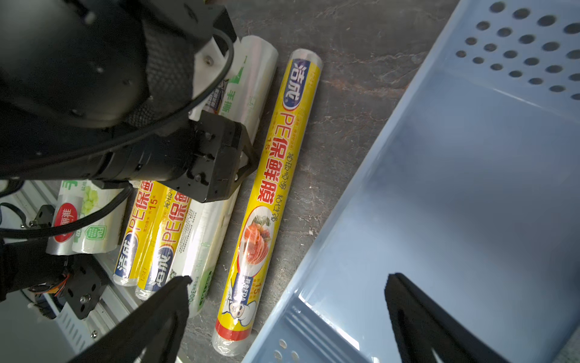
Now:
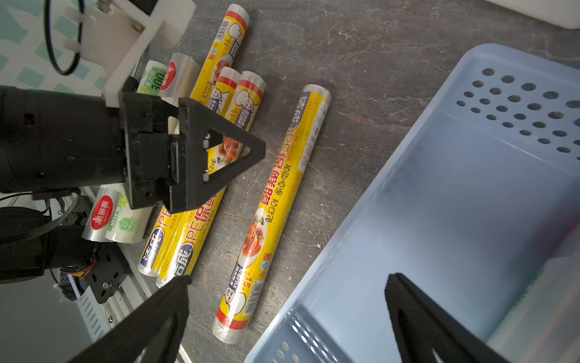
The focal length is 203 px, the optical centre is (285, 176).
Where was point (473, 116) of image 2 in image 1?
[475, 67]
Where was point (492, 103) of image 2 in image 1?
[499, 49]
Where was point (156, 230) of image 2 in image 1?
[128, 236]
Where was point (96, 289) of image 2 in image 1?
[75, 305]
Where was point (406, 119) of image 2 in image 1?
[398, 80]
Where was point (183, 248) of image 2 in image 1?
[161, 252]
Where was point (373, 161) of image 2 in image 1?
[364, 133]
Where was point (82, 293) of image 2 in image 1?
[60, 310]
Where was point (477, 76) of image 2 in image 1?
[482, 15]
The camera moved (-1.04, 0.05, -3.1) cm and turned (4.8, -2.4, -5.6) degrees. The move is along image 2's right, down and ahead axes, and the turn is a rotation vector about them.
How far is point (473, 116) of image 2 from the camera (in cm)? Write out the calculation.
Same point in image 1: (475, 67)
Lens distortion: small, but non-square pixels can throw off triangulation
Depth by eye ≈ 21.9 cm
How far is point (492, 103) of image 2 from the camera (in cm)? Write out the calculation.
Same point in image 1: (499, 49)
Lens distortion: small, but non-square pixels can throw off triangulation
Depth by eye ≈ 19.5 cm
